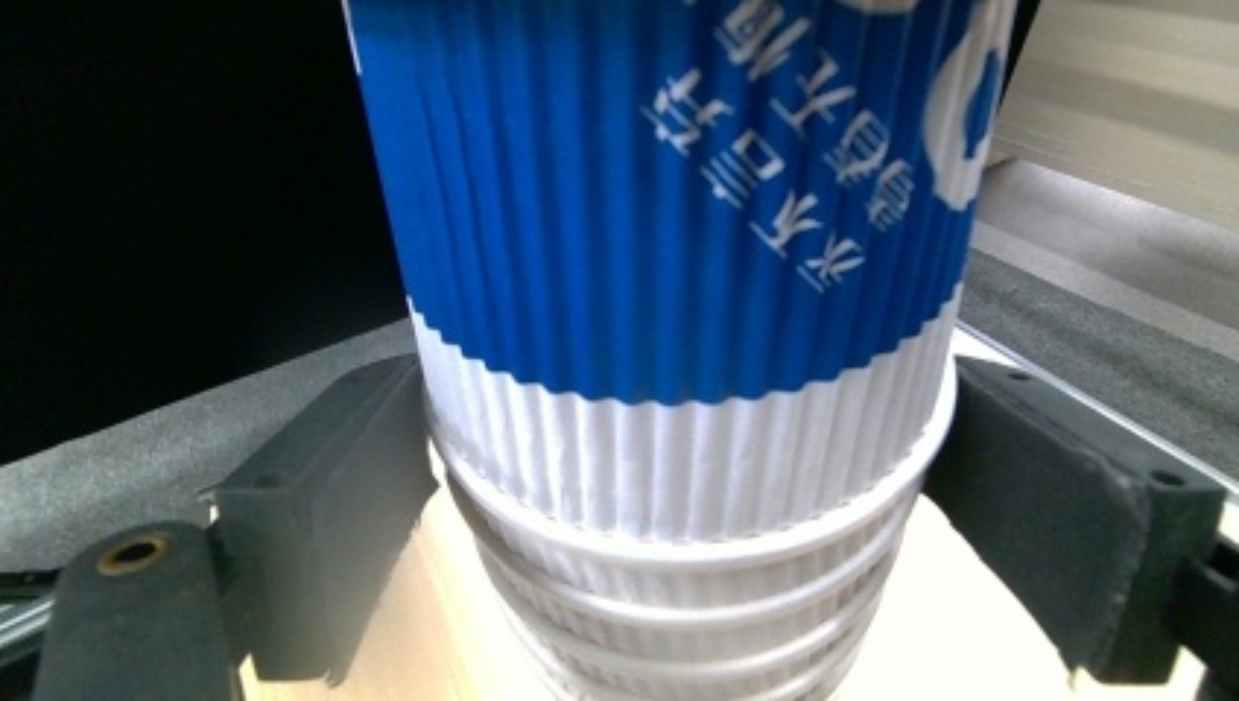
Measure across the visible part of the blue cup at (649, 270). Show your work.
Actual size ≈ 5.2 cm
Edge pixels: (401, 270), (962, 270)
Size in pixels = 962 - 401 = 561 px
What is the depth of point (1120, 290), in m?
1.492
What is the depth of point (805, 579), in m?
0.067
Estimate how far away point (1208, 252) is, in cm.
155.9
